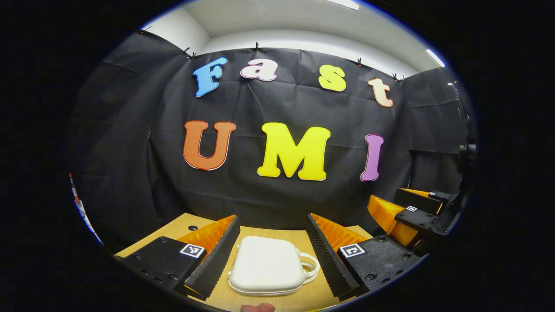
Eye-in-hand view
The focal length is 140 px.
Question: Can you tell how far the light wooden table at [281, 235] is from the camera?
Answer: 0.582 metres

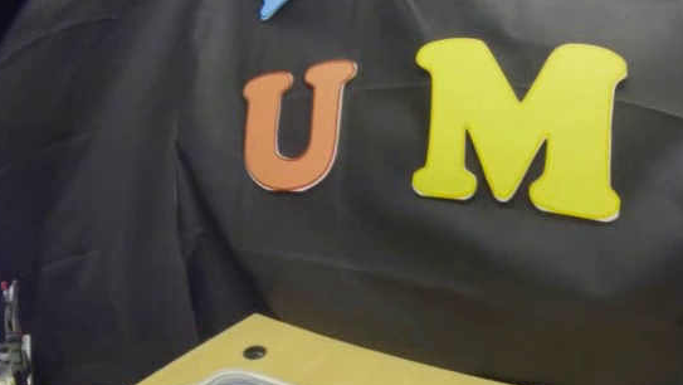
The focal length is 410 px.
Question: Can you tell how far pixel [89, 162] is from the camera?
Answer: 0.830 metres

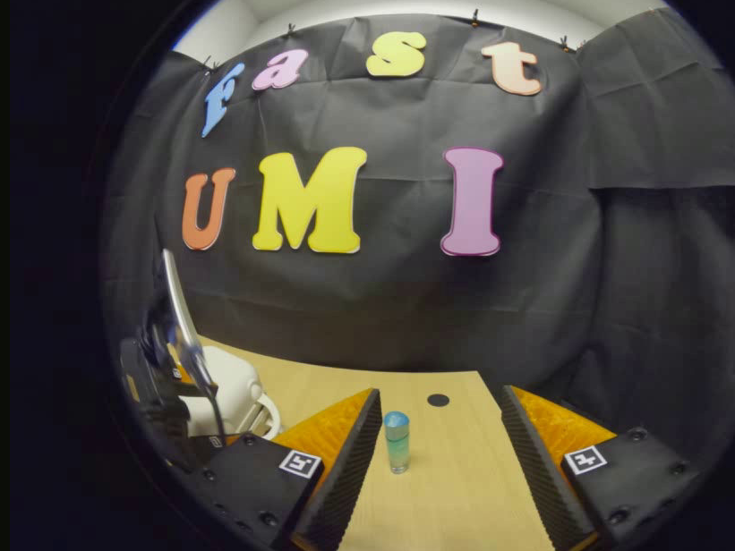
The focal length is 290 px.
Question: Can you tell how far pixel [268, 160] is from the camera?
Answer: 0.826 metres

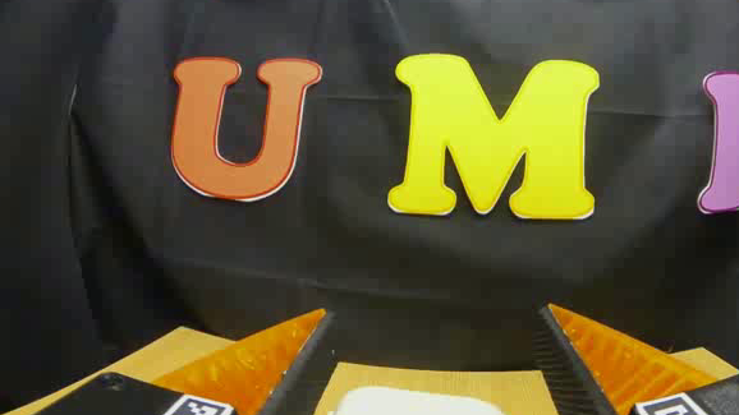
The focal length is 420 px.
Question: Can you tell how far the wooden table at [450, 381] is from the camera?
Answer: 0.642 metres

